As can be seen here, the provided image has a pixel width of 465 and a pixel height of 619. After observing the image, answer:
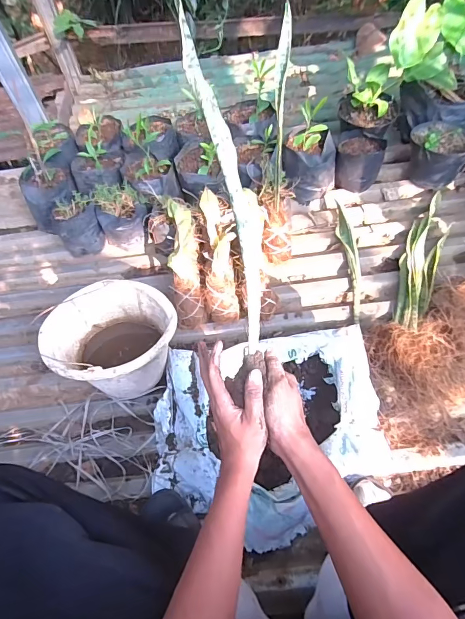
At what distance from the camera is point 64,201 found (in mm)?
968

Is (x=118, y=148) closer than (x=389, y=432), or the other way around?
(x=389, y=432)

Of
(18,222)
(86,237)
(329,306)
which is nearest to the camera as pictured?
(329,306)

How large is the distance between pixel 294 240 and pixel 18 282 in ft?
2.509

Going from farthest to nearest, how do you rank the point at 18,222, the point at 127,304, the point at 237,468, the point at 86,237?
the point at 18,222, the point at 86,237, the point at 127,304, the point at 237,468

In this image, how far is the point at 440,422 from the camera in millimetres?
706

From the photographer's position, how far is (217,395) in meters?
0.471

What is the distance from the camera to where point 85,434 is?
0.755 meters

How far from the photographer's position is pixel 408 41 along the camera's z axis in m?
0.921

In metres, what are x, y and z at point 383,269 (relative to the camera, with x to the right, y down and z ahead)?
(0.379, -0.100, 0.941)

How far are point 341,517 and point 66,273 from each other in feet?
2.964

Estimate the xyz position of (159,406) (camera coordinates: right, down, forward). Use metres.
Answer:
(-0.150, 0.199, 0.761)

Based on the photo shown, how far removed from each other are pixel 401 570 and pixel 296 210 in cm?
90.9

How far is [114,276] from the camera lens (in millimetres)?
1008

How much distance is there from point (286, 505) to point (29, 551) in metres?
0.397

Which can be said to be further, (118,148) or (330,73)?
(330,73)

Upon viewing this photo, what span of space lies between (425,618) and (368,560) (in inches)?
2.23

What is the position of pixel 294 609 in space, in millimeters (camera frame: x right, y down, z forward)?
(96, 469, 584)

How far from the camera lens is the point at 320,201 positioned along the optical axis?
3.572ft

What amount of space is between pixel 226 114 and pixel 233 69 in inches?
21.93

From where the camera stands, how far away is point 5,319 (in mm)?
951

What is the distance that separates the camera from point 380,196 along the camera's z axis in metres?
1.078

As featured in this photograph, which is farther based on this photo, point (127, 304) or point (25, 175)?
point (25, 175)
